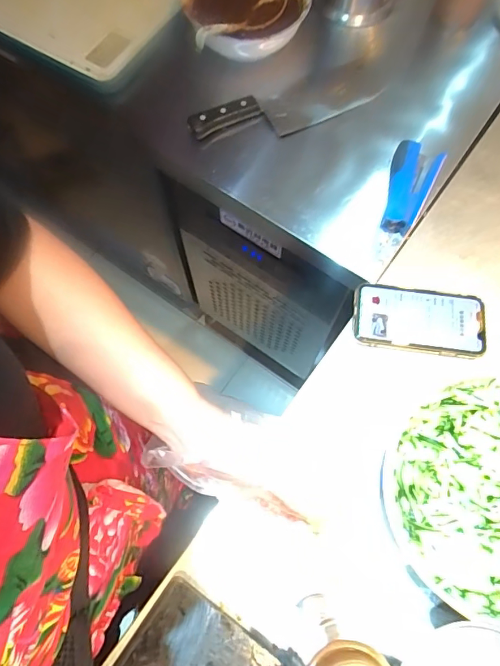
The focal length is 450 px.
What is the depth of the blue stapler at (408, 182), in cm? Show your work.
Opposite edges: (420, 143), (382, 230)
Physical span parallel to the image plane ~ 12.2 cm
Apparent span = sqrt((420 - 382)**2 + (230 - 143)**2) = 95 px
Depth = focal length * physical span / apparent span = 450 * 12.2 / 95 = 57.8 cm
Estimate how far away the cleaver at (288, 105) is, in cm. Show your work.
Opposite edges: (195, 138), (384, 79)
Physical span parallel to the image plane ~ 27.8 cm
Apparent span = sqrt((384 - 195)**2 + (138 - 79)**2) = 198 px
Depth = focal length * physical span / apparent span = 450 * 27.8 / 198 = 63.2 cm
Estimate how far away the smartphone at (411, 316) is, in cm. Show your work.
Opposite edges: (353, 312), (485, 328)
Physical span parallel to the image plane ~ 15.7 cm
Apparent span = sqrt((485 - 353)**2 + (328 - 312)**2) = 133 px
Depth = focal length * physical span / apparent span = 450 * 15.7 / 133 = 53.1 cm
